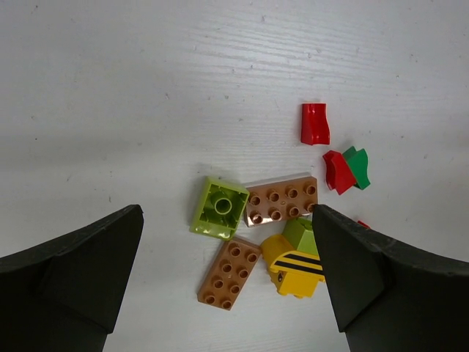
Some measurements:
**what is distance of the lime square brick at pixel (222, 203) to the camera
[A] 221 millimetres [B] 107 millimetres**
[A]

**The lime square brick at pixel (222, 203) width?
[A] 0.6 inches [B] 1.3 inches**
[B]

